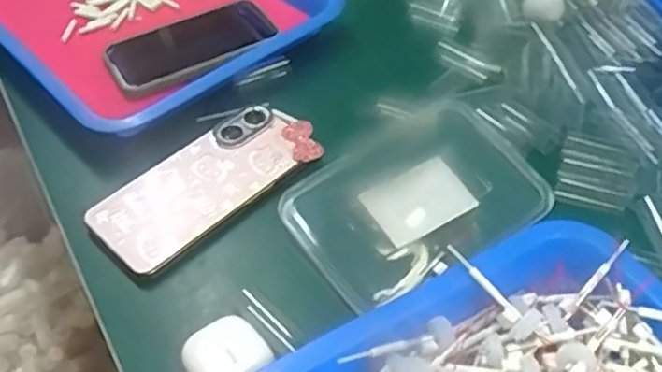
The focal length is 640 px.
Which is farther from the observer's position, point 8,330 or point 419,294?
point 8,330

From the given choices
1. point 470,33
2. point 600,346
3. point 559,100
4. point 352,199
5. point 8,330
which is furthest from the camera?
point 8,330

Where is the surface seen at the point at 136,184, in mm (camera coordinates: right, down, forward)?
(-141, -1, 462)

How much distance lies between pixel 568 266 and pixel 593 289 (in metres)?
0.02

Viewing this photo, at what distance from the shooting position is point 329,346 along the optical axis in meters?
0.36

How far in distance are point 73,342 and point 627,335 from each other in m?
0.60

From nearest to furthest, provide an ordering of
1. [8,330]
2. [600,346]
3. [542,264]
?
[600,346], [542,264], [8,330]

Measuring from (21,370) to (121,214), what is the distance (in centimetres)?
38.1

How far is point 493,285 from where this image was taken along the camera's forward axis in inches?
14.95

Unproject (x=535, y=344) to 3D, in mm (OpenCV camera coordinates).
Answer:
(115, 89, 360)

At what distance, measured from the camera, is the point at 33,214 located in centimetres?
85.0

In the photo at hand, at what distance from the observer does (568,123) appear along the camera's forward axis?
49.8 cm

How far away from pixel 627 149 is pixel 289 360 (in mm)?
302

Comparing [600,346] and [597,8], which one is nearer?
[600,346]

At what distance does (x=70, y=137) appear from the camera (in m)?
0.59

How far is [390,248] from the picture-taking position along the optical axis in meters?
0.43

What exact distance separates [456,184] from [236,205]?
157mm

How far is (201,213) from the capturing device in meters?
0.44

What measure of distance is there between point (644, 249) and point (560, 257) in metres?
0.07

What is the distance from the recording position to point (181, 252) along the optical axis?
425 millimetres

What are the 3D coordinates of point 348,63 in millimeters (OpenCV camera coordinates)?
(16, -111, 580)

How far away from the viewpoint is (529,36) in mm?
560
